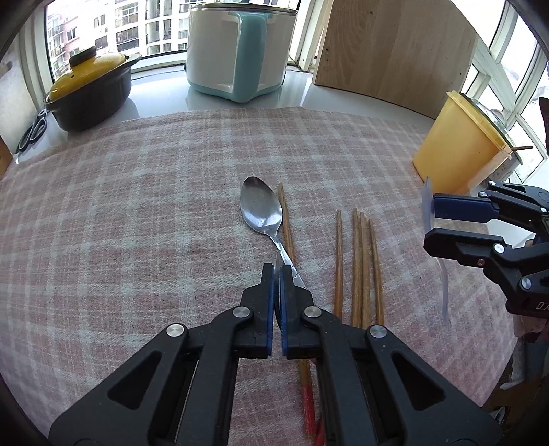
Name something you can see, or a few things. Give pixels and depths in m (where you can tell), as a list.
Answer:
- yellow container (459, 144)
- wooden board (394, 48)
- metal spoon (261, 207): 0.174 m
- yellow lid (90, 69)

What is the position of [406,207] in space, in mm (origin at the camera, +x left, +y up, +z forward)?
(-158, 12, 222)

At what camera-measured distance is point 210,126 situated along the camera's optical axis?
0.754 feet

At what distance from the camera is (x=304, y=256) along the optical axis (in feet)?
0.55

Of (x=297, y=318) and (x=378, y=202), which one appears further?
(x=378, y=202)

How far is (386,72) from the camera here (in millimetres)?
358

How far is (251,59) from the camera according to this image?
0.622 feet

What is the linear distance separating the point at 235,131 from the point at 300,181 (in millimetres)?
99

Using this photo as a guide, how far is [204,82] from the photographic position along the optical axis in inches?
9.95

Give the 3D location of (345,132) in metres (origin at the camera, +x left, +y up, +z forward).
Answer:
(-0.100, 0.121, 0.276)

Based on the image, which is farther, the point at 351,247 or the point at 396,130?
the point at 396,130

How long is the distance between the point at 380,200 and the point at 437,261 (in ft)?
0.34

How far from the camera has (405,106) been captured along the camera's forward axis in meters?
0.44

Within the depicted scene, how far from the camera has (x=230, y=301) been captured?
0.14 meters

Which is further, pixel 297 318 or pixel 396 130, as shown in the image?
pixel 396 130

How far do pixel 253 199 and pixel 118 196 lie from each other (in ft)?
0.43

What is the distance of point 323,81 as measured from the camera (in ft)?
1.20

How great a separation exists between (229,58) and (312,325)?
29.1 centimetres
